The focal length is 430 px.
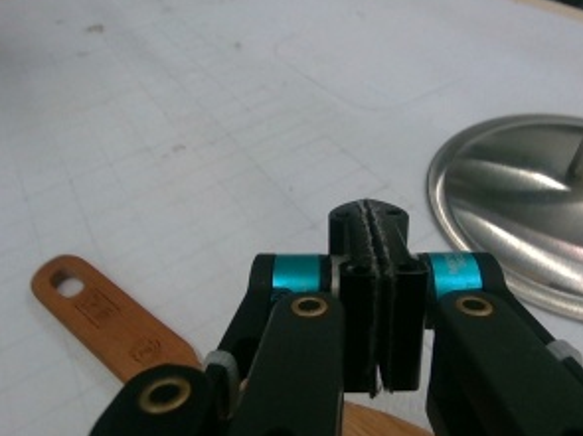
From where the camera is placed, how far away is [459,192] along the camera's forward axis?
21.5cm

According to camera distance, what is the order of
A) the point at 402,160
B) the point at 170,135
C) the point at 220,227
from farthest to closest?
the point at 170,135, the point at 402,160, the point at 220,227

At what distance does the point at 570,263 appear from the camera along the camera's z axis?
0.579 feet

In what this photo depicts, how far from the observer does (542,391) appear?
46 mm

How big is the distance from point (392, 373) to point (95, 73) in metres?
0.36

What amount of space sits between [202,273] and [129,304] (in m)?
0.03

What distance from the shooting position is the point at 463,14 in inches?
14.95

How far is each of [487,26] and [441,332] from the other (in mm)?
377

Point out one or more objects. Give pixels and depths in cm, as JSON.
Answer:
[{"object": "spatula handle", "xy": [105, 316], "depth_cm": 18.4}]

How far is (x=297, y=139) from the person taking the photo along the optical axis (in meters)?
0.27

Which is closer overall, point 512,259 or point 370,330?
point 370,330

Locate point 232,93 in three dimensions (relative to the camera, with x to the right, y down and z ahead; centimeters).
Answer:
(-4.2, -9.0, 31.5)

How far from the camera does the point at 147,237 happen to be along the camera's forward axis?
22.2cm

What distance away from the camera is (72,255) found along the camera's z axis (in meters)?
0.21

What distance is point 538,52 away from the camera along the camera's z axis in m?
0.32

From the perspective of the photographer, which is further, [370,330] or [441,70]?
[441,70]

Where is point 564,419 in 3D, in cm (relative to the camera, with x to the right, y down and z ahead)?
(2.8, 2.1, 4.2)

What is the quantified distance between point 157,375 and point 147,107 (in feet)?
0.95
